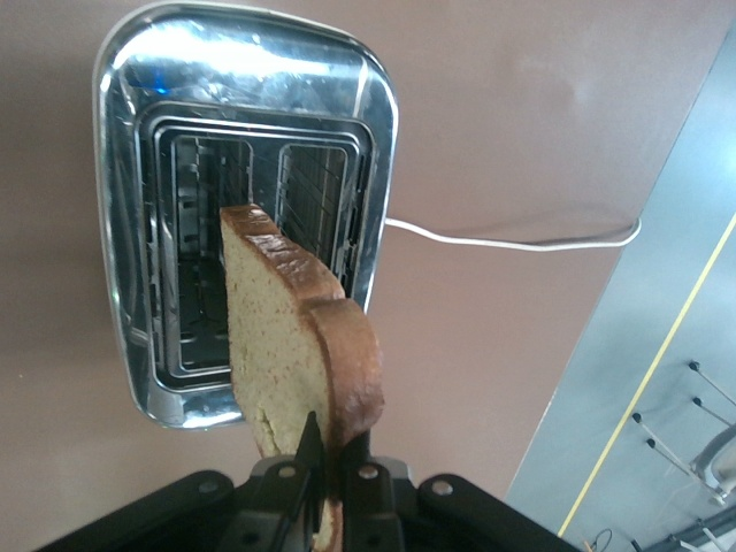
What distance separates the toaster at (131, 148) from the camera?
approximately 0.205 metres

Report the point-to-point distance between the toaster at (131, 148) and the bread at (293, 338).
approximately 0.128 metres

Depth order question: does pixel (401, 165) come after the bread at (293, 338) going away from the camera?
yep

